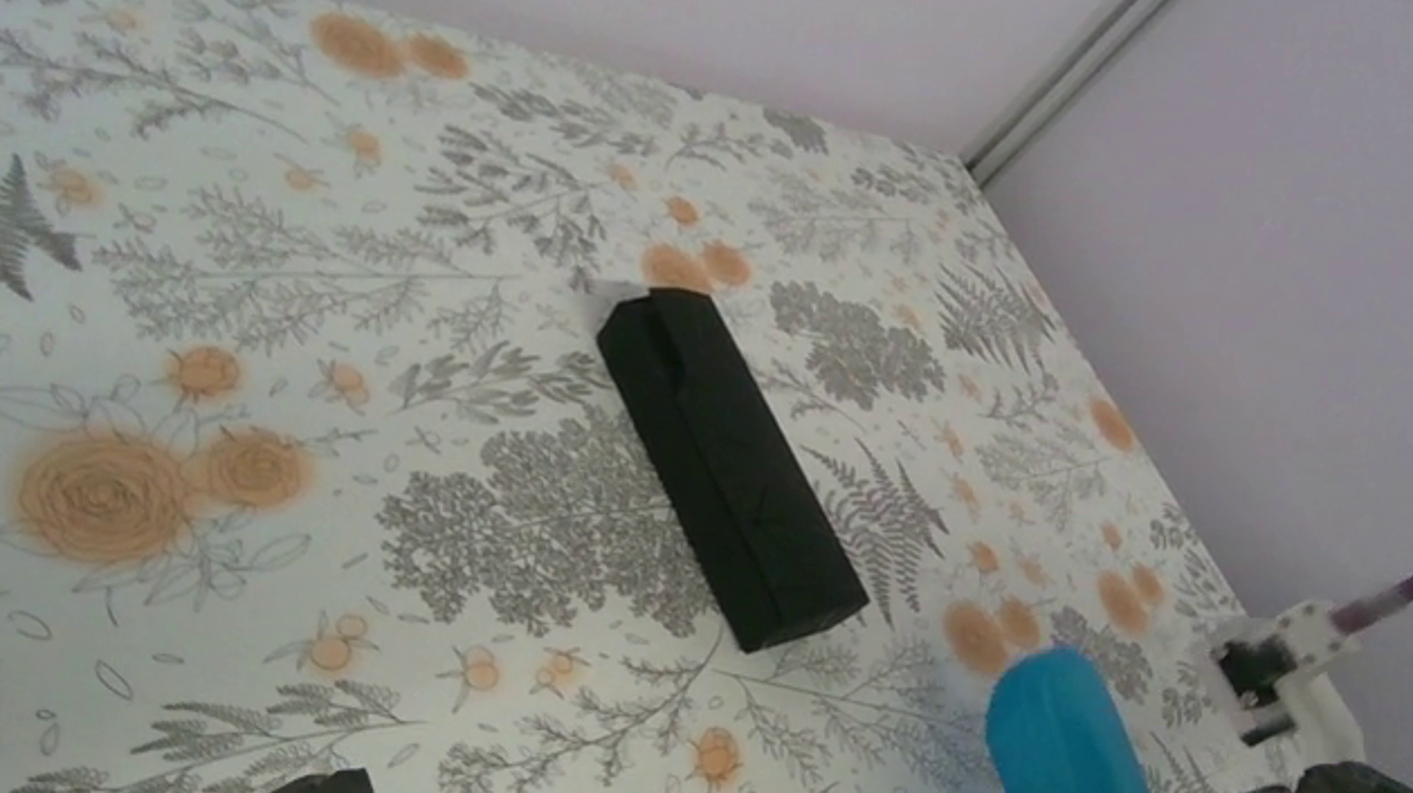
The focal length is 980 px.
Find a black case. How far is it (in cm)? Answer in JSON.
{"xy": [782, 580], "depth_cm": 38.3}
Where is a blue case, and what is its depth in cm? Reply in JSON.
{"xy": [1054, 731], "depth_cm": 39.5}
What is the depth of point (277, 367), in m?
0.34
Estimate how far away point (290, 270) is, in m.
0.36
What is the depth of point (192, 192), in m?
0.36
